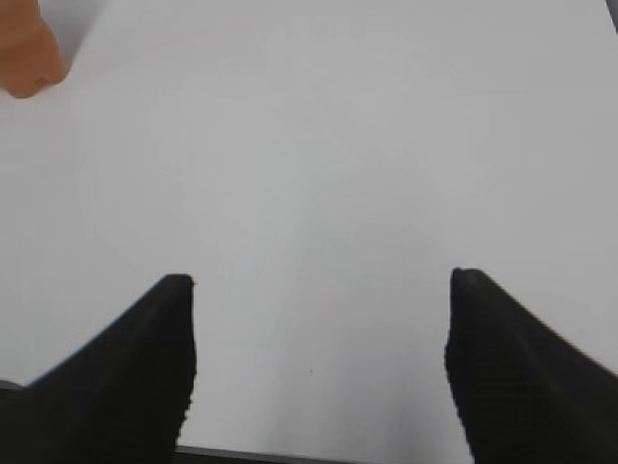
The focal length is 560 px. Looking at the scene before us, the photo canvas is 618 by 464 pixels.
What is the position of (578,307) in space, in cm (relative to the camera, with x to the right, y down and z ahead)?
(17.5, 4.9, 36.6)

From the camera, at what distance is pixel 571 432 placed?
0.069m

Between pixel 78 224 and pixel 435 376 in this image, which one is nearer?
pixel 435 376

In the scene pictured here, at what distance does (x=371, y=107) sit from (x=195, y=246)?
0.608ft

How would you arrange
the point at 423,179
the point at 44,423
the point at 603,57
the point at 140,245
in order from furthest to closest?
the point at 603,57, the point at 423,179, the point at 140,245, the point at 44,423

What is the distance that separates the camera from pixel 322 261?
0.376 m

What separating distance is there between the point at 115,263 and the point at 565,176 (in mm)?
330

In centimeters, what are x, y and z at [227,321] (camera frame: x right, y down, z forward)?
(-4.9, 5.4, 35.1)

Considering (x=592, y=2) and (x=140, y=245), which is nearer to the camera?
(x=140, y=245)

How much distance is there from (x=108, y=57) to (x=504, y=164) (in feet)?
1.102

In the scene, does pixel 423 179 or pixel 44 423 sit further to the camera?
pixel 423 179

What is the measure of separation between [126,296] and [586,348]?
0.286 metres

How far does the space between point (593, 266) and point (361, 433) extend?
0.197 metres

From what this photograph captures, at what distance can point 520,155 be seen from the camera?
436 mm

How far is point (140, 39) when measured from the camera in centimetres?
49.1

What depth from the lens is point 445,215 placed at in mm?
402

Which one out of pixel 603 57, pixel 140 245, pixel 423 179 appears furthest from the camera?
pixel 603 57

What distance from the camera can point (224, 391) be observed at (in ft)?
1.077

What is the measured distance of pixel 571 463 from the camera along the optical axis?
6.9 cm

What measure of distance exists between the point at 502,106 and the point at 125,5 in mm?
349

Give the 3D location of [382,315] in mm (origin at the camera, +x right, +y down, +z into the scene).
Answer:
(46, 52, 357)

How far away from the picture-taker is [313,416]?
323 millimetres

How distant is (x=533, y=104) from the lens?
469mm
